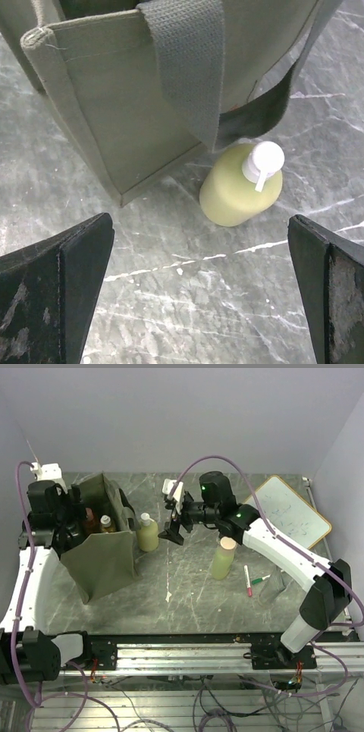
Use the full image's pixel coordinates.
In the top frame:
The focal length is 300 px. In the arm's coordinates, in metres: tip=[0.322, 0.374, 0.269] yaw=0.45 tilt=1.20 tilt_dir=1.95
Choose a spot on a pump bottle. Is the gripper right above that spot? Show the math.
Pump bottle: at (238, 185)
Where the gripper would land: (172, 256)
Gap right in the image ≈ 0.055 m
Gap up in the image ≈ 0.061 m
Image right, in the arm's axes = (cos(yaw), sin(yaw)) = (cos(0.45), sin(0.45)) = (0.900, 0.435)
Image up, in the arm's axes = (-sin(yaw), cos(yaw)) = (-0.435, 0.900)
Move = gap right × image right + gap up × image up = 0.055 × (0.900, 0.435) + 0.061 × (-0.435, 0.900) = (0.023, 0.079) m
Target = tip + move = (0.322, 0.374) + (0.023, 0.079) = (0.345, 0.453) m
Length of the move = √(0.023² + 0.079²) = 0.082 m
Lined up (within 0.02 m)? 0.082 ≥ 0.02, so no
